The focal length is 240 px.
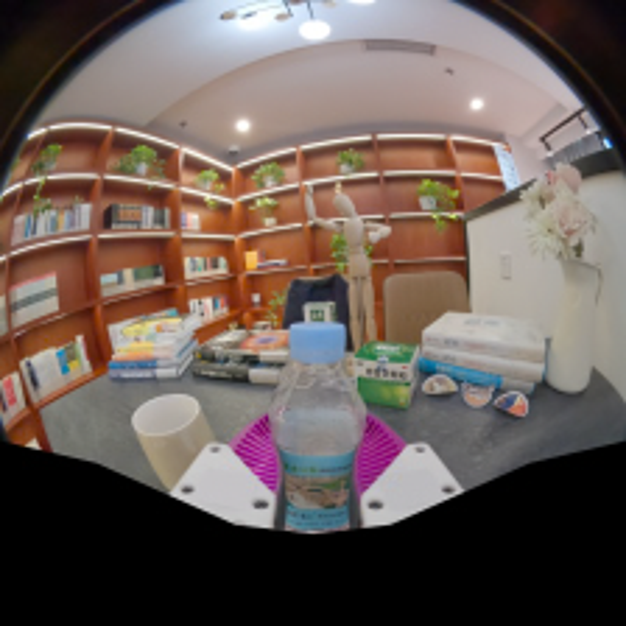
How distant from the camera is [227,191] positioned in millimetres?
2437

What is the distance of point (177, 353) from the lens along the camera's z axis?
497mm

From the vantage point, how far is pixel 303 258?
8.161 ft

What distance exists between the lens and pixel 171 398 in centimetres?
22.1

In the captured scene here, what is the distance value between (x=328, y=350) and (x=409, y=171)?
7.628 feet

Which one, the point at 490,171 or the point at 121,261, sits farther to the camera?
the point at 490,171

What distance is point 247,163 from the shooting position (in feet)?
7.36

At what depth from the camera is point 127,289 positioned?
1370 mm

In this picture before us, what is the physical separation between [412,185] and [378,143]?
1.855 feet

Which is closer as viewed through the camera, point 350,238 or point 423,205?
point 350,238

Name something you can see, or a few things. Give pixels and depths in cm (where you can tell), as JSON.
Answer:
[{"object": "grey bench", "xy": [99, 426]}, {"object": "white cup", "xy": [171, 437], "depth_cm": 16.1}, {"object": "small green carton", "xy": [387, 373], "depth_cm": 31.2}, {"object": "white book", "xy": [487, 347], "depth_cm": 30.6}, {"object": "clear plastic water bottle", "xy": [317, 426]}]

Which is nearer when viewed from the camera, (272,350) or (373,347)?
(373,347)

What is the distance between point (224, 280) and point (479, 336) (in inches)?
103.45

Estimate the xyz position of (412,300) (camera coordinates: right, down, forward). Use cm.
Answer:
(39.8, -4.6, 94.2)

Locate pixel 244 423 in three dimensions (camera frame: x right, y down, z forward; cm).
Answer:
(-10.1, 16.1, 31.7)

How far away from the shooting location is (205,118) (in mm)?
1448

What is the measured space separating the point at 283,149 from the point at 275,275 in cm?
138.0

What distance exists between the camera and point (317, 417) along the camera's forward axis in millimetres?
98
